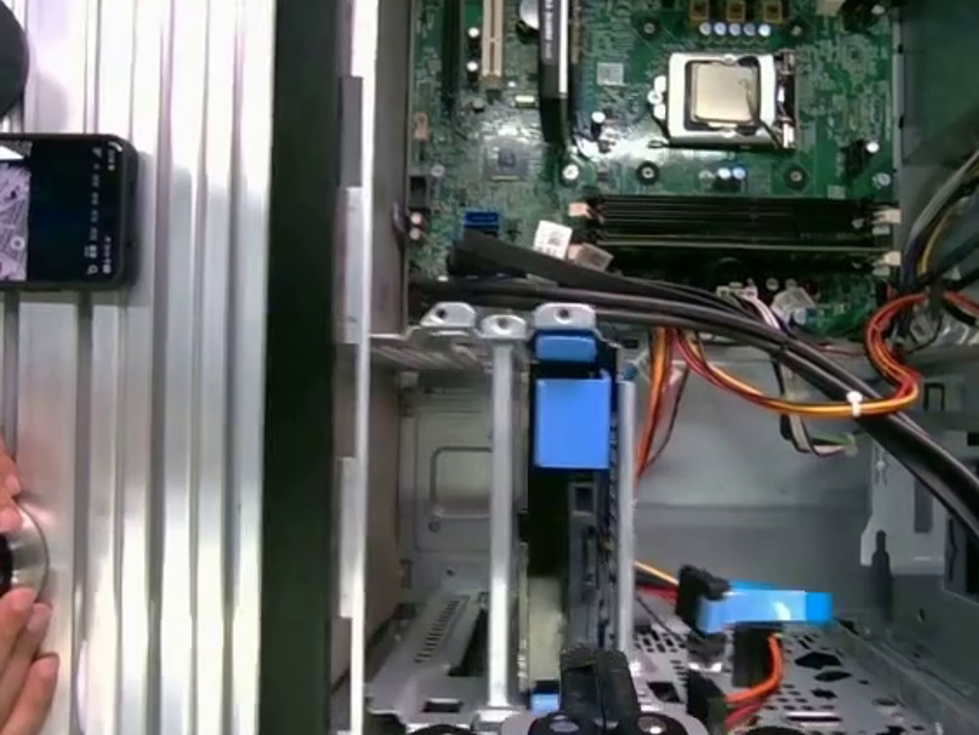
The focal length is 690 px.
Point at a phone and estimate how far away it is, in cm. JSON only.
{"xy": [63, 187], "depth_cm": 34.7}
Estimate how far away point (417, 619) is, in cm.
29.9
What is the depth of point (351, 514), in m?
0.191
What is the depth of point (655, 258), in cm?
32.3
